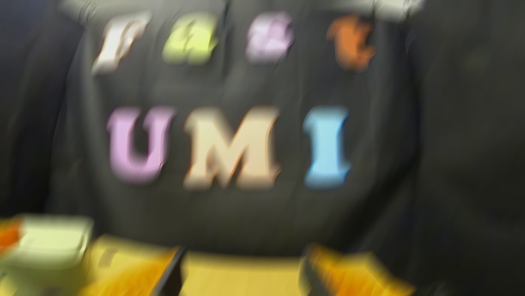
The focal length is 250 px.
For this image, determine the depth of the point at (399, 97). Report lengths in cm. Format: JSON {"value_cm": 97.6}
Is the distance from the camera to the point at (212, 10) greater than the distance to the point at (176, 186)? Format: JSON {"value": true}
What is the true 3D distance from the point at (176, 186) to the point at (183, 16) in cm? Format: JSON {"value_cm": 95.1}
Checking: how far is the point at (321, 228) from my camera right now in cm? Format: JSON {"value_cm": 88.0}
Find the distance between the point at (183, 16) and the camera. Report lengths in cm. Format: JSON {"value_cm": 106.5}
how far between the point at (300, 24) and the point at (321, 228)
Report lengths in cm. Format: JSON {"value_cm": 104.3}
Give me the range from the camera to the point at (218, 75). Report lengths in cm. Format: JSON {"value_cm": 100.0}
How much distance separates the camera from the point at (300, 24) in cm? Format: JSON {"value_cm": 107.6}
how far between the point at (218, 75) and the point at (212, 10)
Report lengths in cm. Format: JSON {"value_cm": 45.9}
